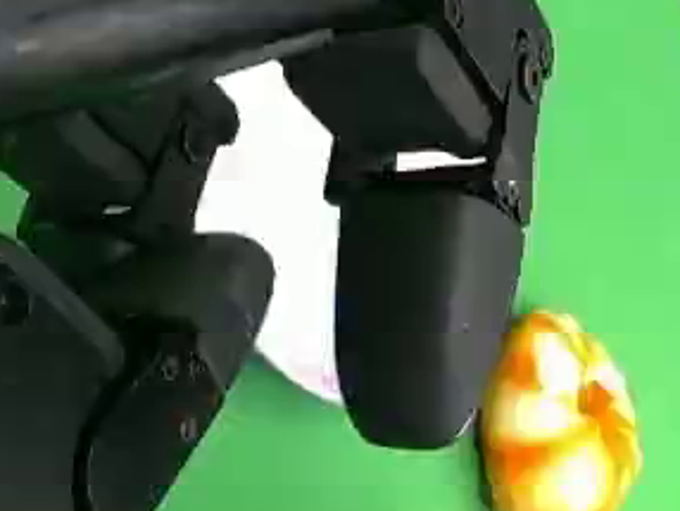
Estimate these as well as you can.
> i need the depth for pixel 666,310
59.6 cm
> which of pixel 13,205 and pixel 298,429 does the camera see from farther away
Pixel 298,429
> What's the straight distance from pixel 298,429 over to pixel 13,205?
12.7 cm
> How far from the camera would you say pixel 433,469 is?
38.3 cm
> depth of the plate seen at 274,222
30.3 cm
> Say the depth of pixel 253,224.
29.6 cm
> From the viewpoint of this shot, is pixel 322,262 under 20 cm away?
No
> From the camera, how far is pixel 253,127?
29.6 cm
